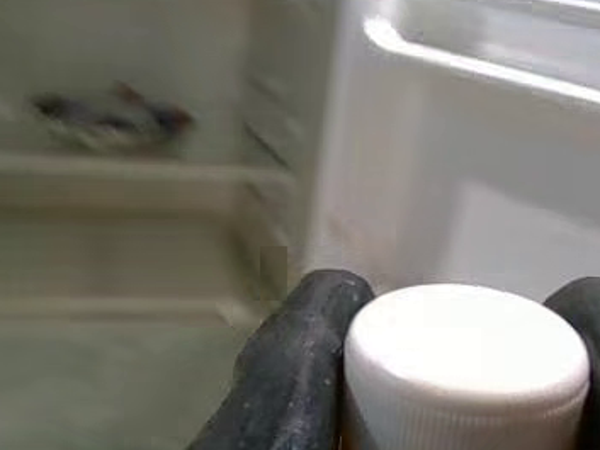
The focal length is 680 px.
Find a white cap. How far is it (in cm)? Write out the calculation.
Pixel: (466, 376)
Edge pixels: (345, 394), (578, 419)
Size in pixels = sqrt((578 - 345)**2 + (419 - 394)**2) = 234 px
Physical size ~ 2.5 cm
Distance = focal length * physical size / size in pixels = 680 * 2.5 / 234 = 7.3 cm
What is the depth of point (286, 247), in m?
0.786
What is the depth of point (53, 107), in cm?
70.8
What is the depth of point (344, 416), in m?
0.077
